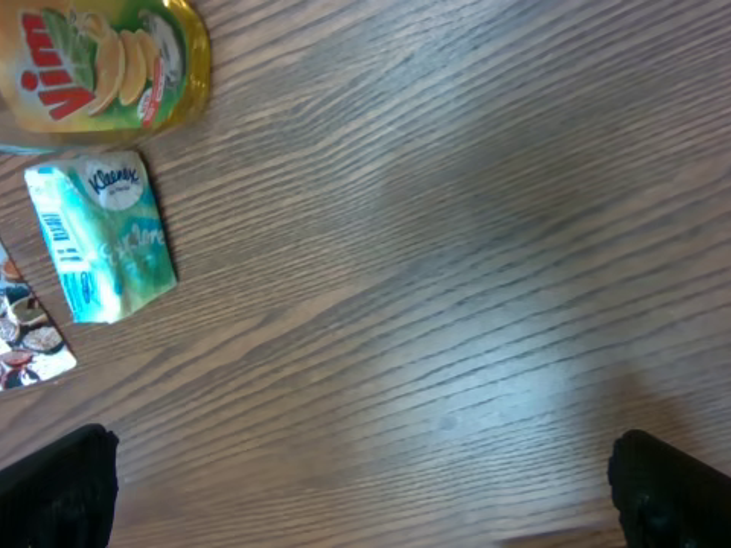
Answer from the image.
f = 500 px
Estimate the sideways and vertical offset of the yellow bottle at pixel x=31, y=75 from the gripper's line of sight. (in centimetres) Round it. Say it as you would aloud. Left by ten centimetres, up by six centimetres
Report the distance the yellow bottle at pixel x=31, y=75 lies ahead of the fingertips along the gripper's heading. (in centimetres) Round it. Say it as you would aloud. Eight centimetres
